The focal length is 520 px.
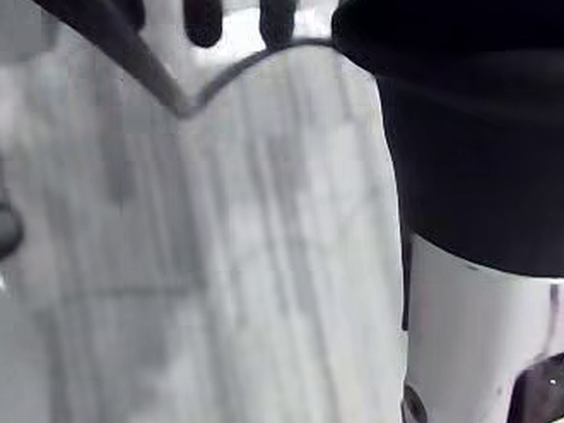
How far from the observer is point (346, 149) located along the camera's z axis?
0.69 m

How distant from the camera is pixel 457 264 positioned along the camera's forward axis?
0.07 metres

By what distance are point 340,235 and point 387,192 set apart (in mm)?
90

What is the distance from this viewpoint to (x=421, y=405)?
94 mm

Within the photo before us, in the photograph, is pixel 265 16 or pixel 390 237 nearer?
pixel 265 16

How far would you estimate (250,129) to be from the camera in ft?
2.11

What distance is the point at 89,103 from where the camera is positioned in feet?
1.88

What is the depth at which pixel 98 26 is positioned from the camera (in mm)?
159

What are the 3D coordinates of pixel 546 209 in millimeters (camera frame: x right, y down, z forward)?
(32, 0, 64)

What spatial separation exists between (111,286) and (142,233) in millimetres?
68

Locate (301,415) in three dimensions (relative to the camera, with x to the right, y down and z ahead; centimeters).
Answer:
(2.3, 24.9, 67.6)

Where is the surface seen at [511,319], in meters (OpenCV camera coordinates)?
(0.030, 0.014, 0.073)

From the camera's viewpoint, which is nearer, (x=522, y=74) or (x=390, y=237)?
(x=522, y=74)

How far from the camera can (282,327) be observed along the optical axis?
0.67 m

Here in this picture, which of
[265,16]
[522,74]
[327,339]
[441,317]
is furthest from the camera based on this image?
[327,339]

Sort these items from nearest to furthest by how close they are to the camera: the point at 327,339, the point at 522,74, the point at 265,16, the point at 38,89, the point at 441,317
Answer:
the point at 522,74
the point at 441,317
the point at 265,16
the point at 38,89
the point at 327,339

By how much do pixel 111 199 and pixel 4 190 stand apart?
0.12 meters

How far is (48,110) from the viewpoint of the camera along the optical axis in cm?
55.7

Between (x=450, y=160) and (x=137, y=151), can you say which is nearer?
(x=450, y=160)

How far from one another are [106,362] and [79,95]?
0.30m

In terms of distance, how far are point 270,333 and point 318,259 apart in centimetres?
10.9

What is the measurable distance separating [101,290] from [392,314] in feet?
1.24

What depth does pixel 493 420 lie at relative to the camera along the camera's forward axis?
0.09 metres
